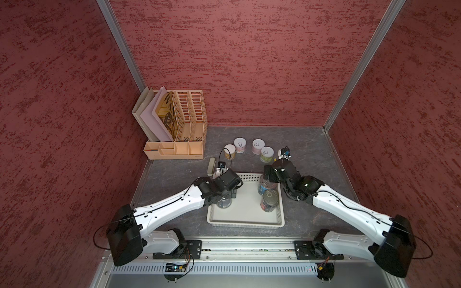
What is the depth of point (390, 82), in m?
0.759
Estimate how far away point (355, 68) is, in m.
0.930
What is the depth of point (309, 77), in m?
0.981
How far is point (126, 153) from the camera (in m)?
0.898
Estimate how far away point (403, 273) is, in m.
0.407
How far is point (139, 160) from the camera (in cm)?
102.1
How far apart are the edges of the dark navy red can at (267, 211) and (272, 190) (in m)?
0.111
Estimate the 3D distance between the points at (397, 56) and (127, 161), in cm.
133.5
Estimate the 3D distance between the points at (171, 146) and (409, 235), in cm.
103.1
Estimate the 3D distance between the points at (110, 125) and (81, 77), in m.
0.217
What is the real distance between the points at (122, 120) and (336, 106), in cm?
123.3
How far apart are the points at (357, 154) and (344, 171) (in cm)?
14.8
